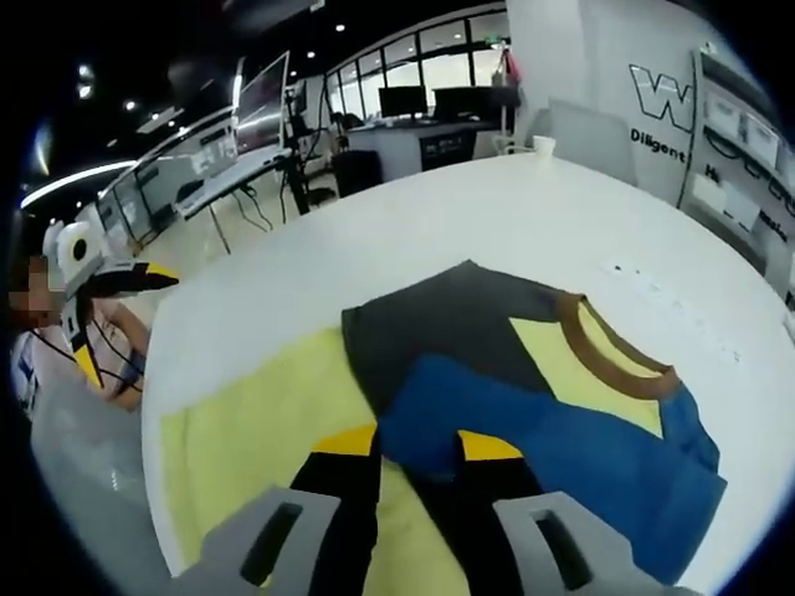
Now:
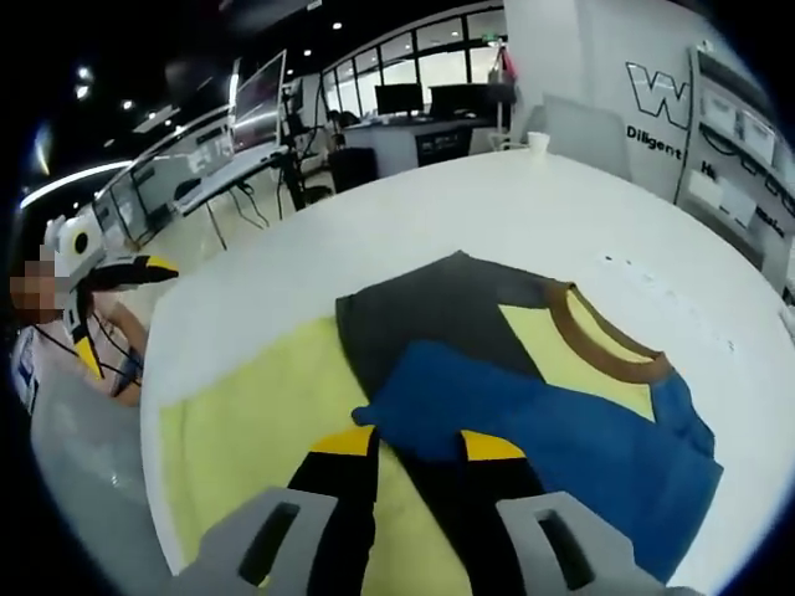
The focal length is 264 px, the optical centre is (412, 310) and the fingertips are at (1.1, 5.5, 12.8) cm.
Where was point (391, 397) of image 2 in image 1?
[397, 409]
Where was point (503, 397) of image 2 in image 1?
[514, 416]
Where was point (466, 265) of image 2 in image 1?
[475, 275]
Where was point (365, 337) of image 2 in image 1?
[372, 349]
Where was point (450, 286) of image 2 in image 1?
[459, 297]
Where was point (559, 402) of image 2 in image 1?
[569, 420]
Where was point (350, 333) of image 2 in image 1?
[357, 346]
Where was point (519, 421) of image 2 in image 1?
[529, 438]
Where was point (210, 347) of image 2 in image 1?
[212, 355]
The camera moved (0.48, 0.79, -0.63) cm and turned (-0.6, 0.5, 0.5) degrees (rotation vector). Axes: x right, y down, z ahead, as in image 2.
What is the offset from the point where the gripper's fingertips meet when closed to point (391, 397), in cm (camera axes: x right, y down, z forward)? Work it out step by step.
Match in image 1: (397, 409)
Lens distortion: too large to triangulate
Depth: about 17.0 cm
Right of the camera: about -1.4 cm
Down from the camera: about 5.9 cm
From the fingertips = (right, down, depth) - fingertips = (-1.4, 5.9, 17.0) - (1.1, 5.5, 12.8) = (-2.5, 0.4, 4.2) cm
Between the fingers? no
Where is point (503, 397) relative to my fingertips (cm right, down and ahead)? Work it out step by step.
Match in image 1: (514, 416)
Lens distortion: too large to triangulate
Depth: about 15.7 cm
Right of the camera: about 5.9 cm
Down from the camera: about 5.7 cm
From the fingertips = (right, down, depth) - fingertips = (5.9, 5.7, 15.7) - (1.1, 5.5, 12.8) = (4.8, 0.2, 2.9) cm
Between the fingers? no
